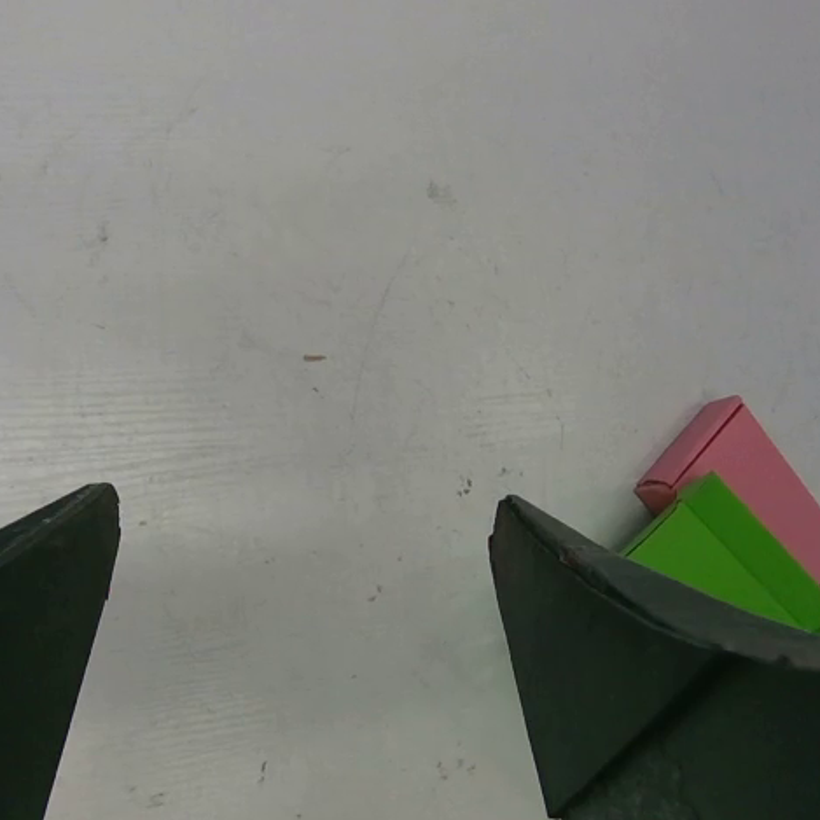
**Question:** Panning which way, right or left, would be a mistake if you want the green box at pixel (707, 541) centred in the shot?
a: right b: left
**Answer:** b

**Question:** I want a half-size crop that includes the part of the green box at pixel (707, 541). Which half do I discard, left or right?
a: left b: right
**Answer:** a

